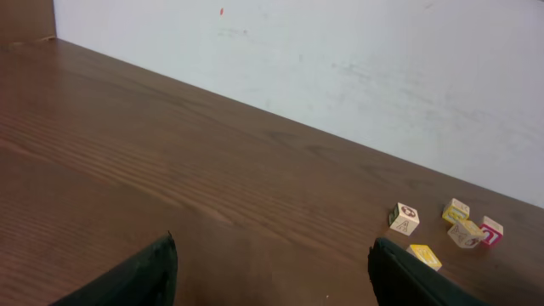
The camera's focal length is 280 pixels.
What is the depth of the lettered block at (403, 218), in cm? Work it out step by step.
Actual size ~ 3.9 cm
Edges: (398, 231), (409, 206)
Size in pixels = sqrt((409 - 398)**2 + (231 - 206)**2) = 27 px
Distance from the camera = focal length * actual size / size in pixels = 280 * 3.9 / 27 = 40.4 cm
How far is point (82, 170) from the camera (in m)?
0.32
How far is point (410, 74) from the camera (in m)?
0.53
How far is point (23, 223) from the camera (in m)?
0.25
